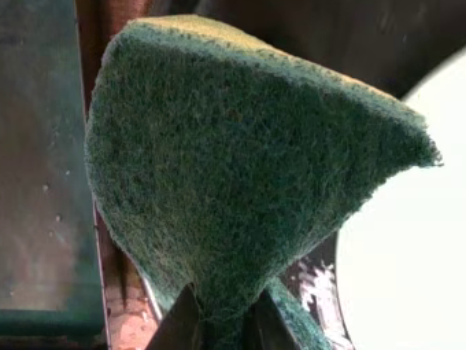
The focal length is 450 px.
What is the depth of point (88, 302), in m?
0.22
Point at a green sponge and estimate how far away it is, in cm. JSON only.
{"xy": [246, 144], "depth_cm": 8.0}
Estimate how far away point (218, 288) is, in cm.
8.3
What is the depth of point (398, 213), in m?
0.19
